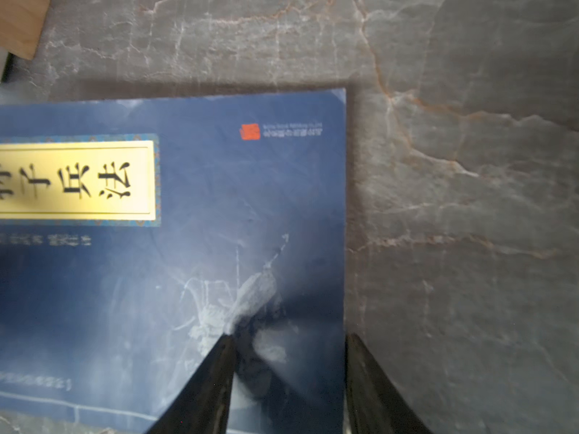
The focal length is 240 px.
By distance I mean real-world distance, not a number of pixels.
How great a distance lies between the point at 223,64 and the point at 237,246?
87 millimetres

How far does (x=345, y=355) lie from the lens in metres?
0.091

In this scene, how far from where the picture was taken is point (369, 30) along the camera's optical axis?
0.100 meters

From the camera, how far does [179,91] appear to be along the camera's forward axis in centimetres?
12.6

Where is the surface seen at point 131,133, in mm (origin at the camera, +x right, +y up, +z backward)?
(-65, 32, -98)

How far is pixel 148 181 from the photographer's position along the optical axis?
0.322ft

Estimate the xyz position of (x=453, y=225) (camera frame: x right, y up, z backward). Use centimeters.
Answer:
(6.0, -0.3, -9.0)

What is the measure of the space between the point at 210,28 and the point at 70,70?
0.103 m

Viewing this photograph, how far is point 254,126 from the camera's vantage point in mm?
91

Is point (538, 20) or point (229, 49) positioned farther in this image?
point (229, 49)

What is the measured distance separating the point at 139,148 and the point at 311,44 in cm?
8.5

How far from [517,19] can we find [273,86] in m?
0.093

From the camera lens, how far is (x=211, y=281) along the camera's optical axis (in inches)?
3.77

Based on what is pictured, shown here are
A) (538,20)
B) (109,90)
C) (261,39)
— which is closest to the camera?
(538,20)

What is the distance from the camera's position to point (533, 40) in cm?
8.4

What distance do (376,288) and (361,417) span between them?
1.53 inches

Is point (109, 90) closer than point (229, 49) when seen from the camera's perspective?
No

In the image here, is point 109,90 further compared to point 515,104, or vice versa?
point 109,90

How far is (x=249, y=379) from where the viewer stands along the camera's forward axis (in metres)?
0.094

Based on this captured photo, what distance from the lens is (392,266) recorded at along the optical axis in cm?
9.5

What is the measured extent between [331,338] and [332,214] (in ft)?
0.137

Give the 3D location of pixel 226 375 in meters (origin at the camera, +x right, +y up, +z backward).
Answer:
(-0.021, -0.049, -0.083)

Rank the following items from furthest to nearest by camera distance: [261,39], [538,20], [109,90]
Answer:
[109,90], [261,39], [538,20]
